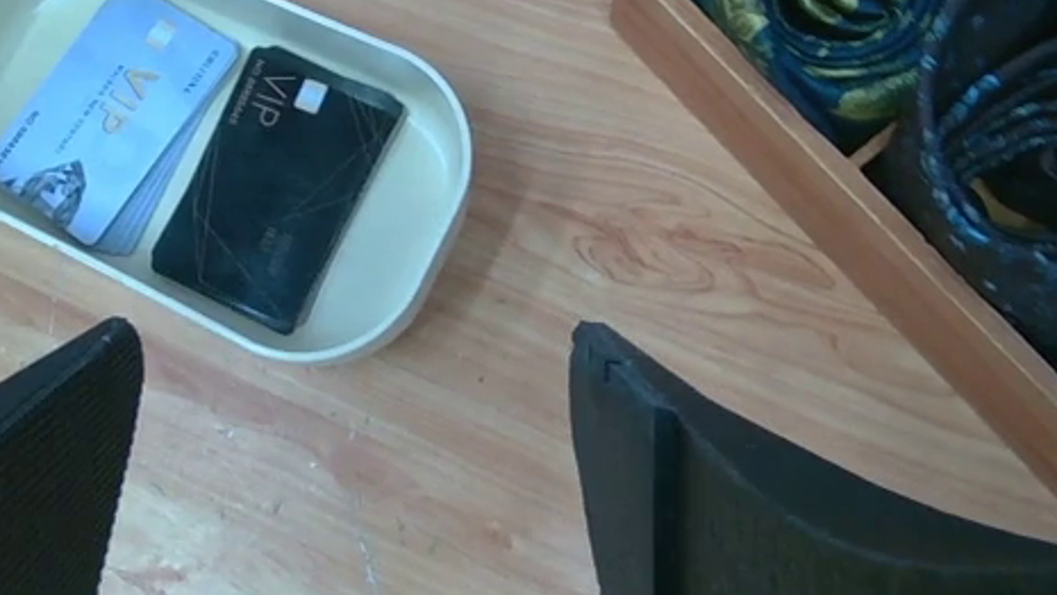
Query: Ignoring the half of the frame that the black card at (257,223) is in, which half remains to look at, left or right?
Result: right
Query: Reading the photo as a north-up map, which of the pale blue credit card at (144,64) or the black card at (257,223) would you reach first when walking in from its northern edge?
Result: the pale blue credit card
